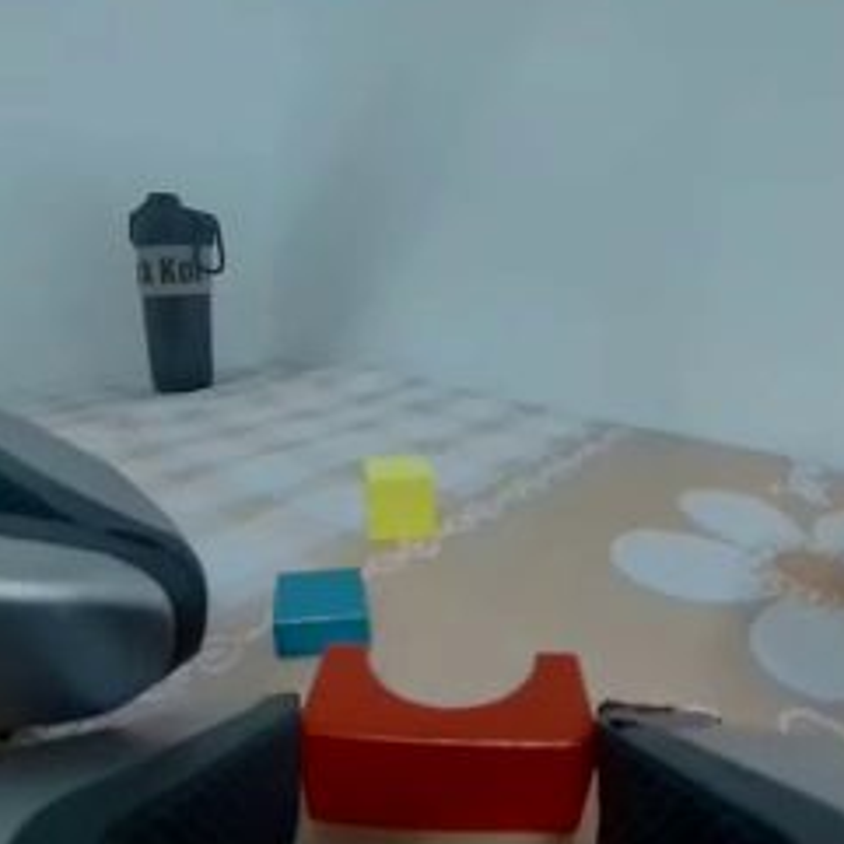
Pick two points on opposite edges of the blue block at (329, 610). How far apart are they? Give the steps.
Real span ≈ 3.0 cm
Opposite edges: (273, 618), (367, 606)
Apparent span = √((367 − 273)² + (618 − 606)²) = 95 px
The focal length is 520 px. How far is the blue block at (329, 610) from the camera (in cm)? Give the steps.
Depth = focal length × real span ÷ apparent span = 520 × 3.0 ÷ 95 = 16.4 cm
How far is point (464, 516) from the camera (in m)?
0.268
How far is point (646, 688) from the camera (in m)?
0.147
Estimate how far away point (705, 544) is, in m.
0.236
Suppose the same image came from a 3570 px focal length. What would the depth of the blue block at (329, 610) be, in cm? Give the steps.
Depth = focal length × real span ÷ apparent span = 3570 × 3.0 ÷ 95 = 112.7 cm
